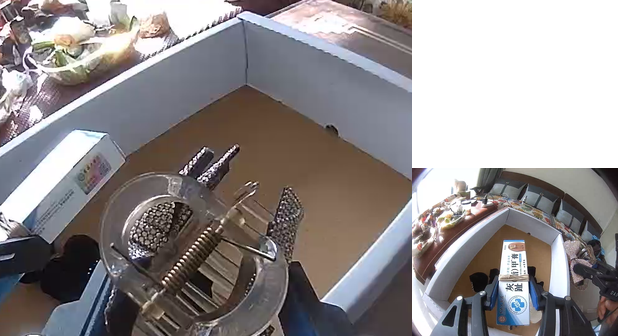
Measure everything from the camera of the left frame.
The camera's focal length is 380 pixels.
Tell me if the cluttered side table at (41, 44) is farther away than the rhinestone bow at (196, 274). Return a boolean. True
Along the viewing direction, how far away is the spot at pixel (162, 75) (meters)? Approx. 0.413 m
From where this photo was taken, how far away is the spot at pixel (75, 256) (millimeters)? Approx. 325 mm
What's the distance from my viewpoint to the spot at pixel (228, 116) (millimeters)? Approx. 462 mm
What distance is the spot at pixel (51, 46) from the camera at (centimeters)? Approx. 71.4 cm
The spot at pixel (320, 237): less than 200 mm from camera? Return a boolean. False
